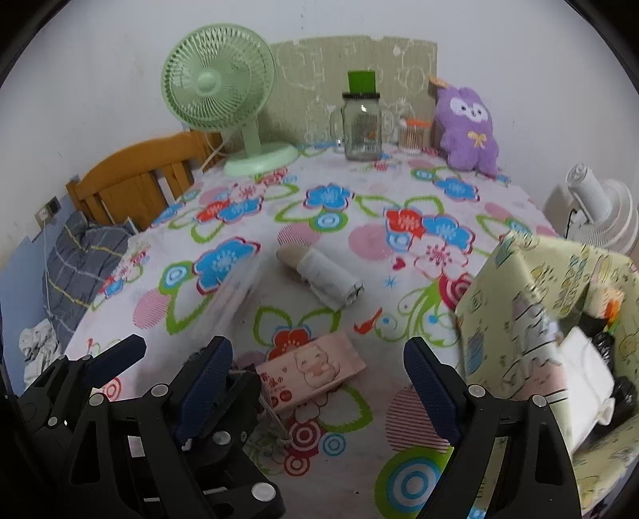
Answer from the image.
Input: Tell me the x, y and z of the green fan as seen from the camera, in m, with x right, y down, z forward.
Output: (-0.158, -0.301, 0.281)
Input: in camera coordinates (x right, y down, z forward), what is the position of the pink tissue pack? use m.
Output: (-0.001, 0.069, 0.163)
